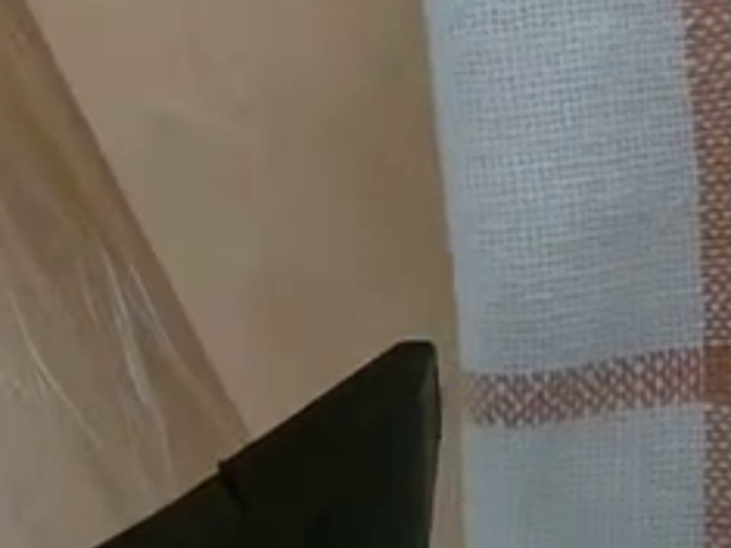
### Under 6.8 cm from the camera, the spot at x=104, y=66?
No

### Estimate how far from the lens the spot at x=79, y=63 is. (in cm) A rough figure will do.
Around 14 cm

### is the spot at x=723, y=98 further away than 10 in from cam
No

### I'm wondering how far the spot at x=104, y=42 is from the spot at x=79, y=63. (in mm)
Around 5 mm

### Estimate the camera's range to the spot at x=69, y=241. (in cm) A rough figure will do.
Around 15 cm

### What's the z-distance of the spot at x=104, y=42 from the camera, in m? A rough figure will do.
Around 0.14 m

